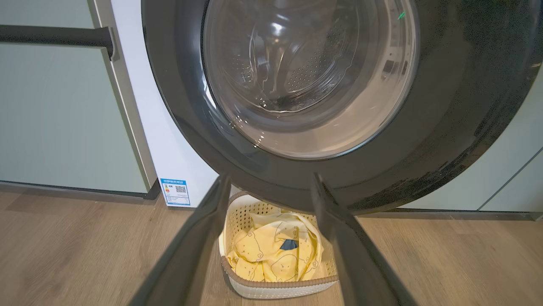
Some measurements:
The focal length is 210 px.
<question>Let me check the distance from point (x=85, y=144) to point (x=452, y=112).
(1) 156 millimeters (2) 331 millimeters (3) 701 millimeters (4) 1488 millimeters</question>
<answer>3</answer>
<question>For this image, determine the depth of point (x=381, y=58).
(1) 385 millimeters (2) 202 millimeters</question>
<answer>1</answer>
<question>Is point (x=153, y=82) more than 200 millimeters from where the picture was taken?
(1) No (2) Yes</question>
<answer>2</answer>
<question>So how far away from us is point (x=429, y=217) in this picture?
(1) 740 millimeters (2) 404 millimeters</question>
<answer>1</answer>
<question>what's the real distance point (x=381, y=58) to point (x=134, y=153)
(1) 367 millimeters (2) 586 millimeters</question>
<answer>2</answer>
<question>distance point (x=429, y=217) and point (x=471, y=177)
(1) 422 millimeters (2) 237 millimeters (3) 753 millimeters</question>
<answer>2</answer>
